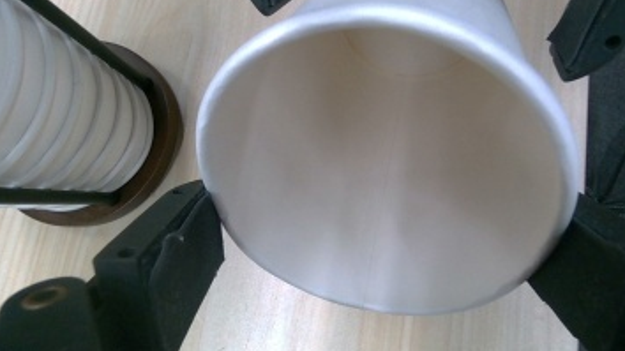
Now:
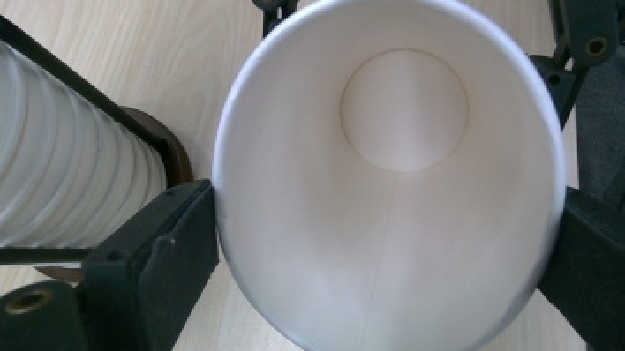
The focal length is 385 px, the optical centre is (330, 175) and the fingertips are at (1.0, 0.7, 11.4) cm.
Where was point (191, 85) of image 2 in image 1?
[177, 20]
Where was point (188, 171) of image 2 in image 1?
[176, 113]
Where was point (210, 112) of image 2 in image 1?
[199, 49]
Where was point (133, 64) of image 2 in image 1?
out of view
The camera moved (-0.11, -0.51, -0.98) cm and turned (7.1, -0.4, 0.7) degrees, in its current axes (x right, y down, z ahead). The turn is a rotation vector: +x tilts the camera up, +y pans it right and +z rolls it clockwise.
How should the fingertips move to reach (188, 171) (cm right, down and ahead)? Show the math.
In image 1: (176, 113)
Lens distortion: small
Corrected for the turn = (176, 113) rotated by (-7.1, 0.4, -0.7) degrees = (180, 163)
Shift in x = 180 − 188 = -8 px, too small to triangulate
Depth ≈ 23.3 cm
Right of the camera = (x − centre x) × depth ÷ focal length = (188 − 330) × 23.3 ÷ 385 = -8.6 cm
Down from the camera = (y − centre y) × depth ÷ focal length = (171 − 175) × 23.3 ÷ 385 = -0.2 cm
From the fingertips = (right, down, depth) − fingertips = (-8.6, -0.2, 23.3) − (1.0, 0.7, 11.4) = (-9.6, -0.9, 11.9) cm
Between the fingers? no
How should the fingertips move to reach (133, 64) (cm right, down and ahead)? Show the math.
In image 1: out of view, so can't triangulate
Depth ≈ 26.5 cm
Right of the camera ≈ -13.7 cm
Down from the camera ≈ -7.7 cm
From the fingertips = (right, down, depth) − fingertips = (-13.7, -7.7, 26.5) − (1.0, 0.7, 11.4) = (-14.7, -8.4, 15.1) cm
Between the fingers? no
